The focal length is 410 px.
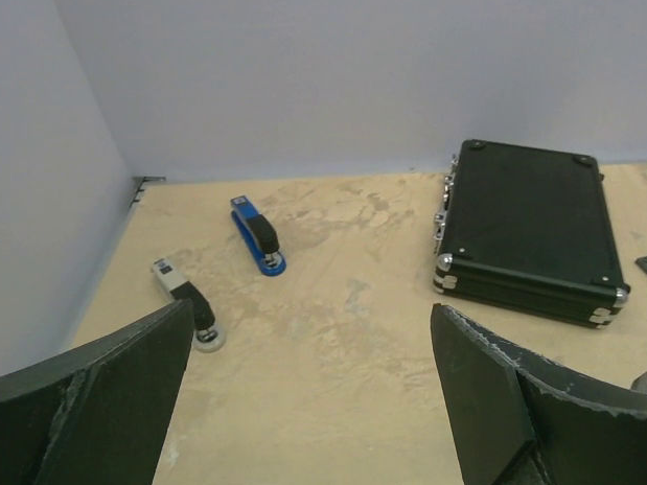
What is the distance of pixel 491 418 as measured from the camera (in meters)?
0.09

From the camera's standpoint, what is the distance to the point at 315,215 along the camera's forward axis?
638 millimetres

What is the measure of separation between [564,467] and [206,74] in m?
0.67

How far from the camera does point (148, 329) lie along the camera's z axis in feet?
0.37

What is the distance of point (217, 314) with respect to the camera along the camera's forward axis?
0.52 m

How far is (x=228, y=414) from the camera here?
42.2 centimetres

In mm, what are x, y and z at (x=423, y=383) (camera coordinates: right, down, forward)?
(108, 151, 434)

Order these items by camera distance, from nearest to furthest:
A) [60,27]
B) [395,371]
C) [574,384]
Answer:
1. [574,384]
2. [395,371]
3. [60,27]

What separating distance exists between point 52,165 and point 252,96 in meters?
0.30

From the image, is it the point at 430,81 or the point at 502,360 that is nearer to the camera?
the point at 502,360

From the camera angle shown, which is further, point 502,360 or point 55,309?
point 55,309

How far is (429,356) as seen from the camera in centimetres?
45.6

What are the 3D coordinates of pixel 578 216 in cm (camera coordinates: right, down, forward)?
(33.3, -3.3, 51.9)

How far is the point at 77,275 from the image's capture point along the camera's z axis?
570 millimetres

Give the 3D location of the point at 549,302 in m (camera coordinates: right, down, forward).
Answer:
(0.260, 0.069, 0.458)

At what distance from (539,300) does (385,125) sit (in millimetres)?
374

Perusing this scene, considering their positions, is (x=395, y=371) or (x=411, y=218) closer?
(x=395, y=371)

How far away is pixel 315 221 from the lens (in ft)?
2.07

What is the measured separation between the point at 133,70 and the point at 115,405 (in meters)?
0.65

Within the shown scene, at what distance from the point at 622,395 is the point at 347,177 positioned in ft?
2.15

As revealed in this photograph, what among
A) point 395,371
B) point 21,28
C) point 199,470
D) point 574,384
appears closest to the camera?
point 574,384

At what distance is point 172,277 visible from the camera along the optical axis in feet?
1.64

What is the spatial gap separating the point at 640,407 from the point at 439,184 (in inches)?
25.64
